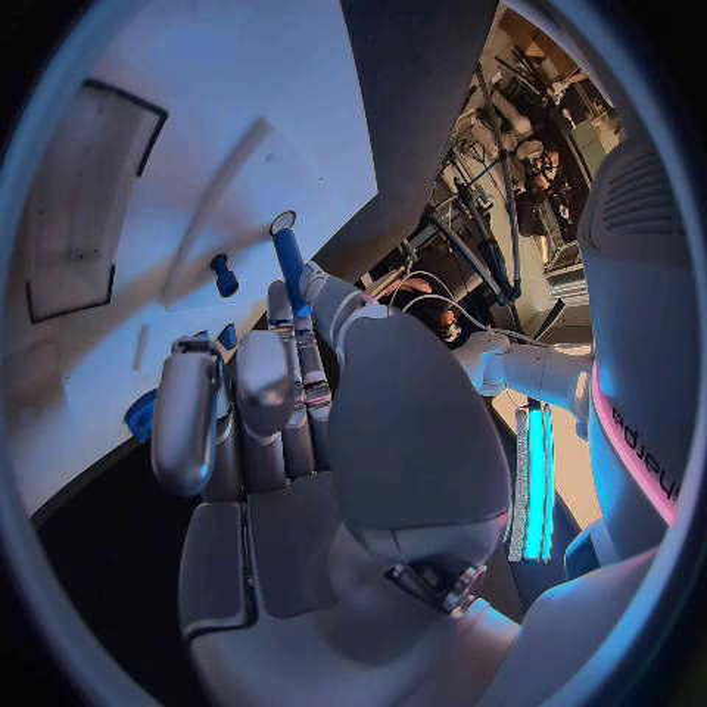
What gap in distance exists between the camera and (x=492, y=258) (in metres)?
0.53

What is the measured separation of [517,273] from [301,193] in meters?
0.68

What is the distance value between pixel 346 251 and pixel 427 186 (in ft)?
0.58

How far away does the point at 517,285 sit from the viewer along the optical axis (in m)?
0.50

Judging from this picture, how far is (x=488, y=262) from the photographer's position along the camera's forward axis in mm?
563

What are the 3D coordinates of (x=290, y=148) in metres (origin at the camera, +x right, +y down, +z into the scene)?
(-0.031, -0.090, 0.085)

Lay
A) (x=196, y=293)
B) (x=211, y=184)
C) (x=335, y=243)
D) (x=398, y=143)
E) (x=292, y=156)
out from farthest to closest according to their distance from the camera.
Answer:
(x=335, y=243) → (x=398, y=143) → (x=196, y=293) → (x=292, y=156) → (x=211, y=184)

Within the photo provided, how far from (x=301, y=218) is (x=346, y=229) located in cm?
10.9

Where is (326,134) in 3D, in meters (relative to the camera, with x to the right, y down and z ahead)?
(-0.013, -0.106, 0.093)

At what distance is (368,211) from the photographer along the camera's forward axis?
23.7cm

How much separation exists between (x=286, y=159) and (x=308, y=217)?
63 mm

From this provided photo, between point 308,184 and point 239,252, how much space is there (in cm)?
6.2

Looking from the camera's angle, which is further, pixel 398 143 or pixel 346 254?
pixel 346 254

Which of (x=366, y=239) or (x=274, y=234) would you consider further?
(x=366, y=239)

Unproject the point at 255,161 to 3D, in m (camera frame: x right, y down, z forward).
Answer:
(-0.046, -0.076, 0.075)

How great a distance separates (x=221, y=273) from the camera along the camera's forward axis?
106 mm

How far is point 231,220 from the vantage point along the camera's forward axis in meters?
0.09

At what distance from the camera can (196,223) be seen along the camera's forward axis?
7.6 centimetres

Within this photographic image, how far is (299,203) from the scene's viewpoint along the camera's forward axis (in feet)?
0.42

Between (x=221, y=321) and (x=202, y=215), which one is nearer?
(x=202, y=215)

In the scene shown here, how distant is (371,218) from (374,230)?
0.186 feet

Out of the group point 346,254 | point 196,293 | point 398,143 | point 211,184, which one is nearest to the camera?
point 211,184

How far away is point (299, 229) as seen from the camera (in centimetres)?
15.6
